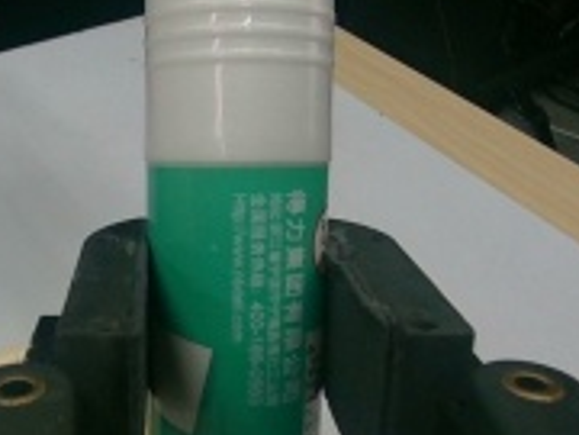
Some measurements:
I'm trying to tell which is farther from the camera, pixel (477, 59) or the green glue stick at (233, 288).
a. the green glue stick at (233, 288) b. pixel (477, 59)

b

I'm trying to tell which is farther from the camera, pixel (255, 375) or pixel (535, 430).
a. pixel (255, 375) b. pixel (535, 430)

a

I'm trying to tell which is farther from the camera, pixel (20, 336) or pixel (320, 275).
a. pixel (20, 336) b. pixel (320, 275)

a

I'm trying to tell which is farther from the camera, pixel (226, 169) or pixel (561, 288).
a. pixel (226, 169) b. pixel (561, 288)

b

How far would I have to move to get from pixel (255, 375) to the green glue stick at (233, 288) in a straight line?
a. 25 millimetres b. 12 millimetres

b

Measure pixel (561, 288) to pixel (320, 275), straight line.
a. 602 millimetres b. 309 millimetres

b

